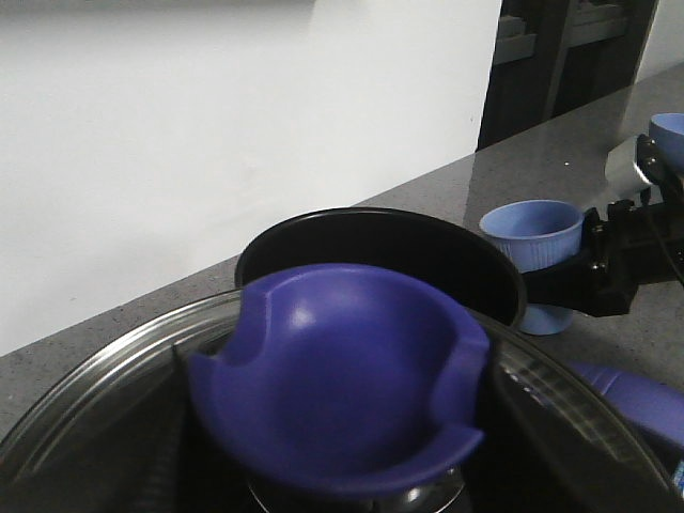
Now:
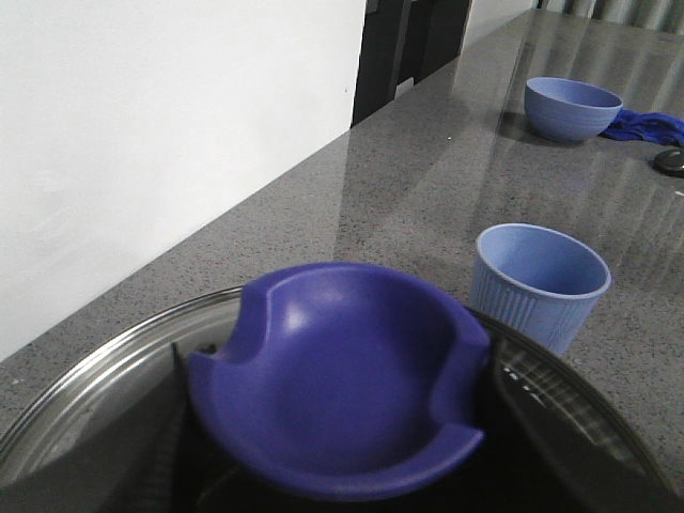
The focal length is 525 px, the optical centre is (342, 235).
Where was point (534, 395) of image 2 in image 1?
on the gripper
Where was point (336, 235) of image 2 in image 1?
hidden
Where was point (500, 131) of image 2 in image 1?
hidden
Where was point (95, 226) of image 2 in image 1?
[272, 194]
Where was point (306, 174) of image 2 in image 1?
[428, 183]
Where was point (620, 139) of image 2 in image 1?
out of view
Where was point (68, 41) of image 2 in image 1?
[270, 79]
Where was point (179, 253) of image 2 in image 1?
hidden
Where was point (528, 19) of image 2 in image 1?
out of view
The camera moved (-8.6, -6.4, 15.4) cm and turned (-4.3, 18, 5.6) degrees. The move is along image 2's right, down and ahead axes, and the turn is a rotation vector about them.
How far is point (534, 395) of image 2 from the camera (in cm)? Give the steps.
Same point in image 1: it moves with the camera, so can't triangulate
Depth ~ 9.5 cm
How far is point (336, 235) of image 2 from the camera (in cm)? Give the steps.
Same point in image 1: hidden, so can't triangulate
Depth ~ 51.7 cm
